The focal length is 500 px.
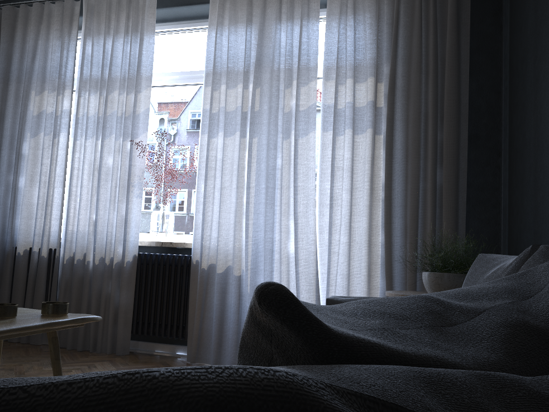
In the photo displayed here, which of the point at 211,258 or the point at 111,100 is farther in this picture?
the point at 111,100

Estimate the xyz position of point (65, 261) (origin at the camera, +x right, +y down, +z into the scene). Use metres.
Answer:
(-1.58, 0.42, 3.74)

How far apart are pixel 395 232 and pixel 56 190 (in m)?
2.64

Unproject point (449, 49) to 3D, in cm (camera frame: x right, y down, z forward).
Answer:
(112, -99, 317)

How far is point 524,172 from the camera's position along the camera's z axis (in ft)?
8.38

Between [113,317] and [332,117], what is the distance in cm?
211

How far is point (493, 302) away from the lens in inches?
22.5

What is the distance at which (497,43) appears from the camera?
3.30 metres

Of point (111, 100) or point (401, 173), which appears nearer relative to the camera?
point (401, 173)

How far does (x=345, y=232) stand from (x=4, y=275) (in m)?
2.72

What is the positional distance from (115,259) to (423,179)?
2230 mm

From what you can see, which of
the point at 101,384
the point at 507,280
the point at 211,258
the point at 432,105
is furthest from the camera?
the point at 211,258

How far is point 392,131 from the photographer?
320 centimetres

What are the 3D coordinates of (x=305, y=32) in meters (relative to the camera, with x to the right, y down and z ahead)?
(0.22, -1.20, 3.45)

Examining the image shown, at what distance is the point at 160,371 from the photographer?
24cm

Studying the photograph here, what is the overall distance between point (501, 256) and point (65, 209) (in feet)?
10.6

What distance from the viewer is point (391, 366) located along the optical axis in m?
0.34

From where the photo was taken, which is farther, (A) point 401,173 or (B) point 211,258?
(B) point 211,258

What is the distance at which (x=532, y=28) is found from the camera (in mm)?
2473

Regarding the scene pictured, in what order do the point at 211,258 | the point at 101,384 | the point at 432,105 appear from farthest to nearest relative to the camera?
the point at 211,258, the point at 432,105, the point at 101,384

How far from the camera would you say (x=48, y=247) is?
386 cm

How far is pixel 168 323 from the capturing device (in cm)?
352

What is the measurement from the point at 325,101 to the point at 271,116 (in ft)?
1.26
